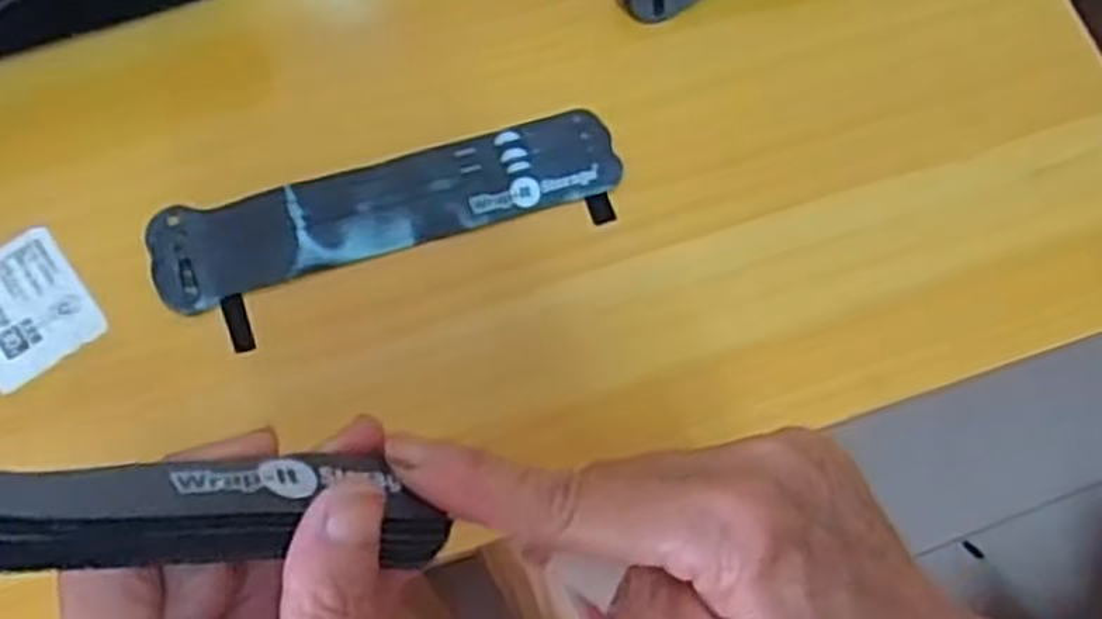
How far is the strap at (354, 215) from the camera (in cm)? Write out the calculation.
Endpoints: (155, 290), (622, 179)
Actual size ≈ 20.6 cm
Apparent size = √((622 - 155)² + (290 - 179)²) = 480 px
Focal length ≈ 1040 px
Distance = focal length · actual size / apparent size = 1040 · 20.6 / 480 = 44.6 cm
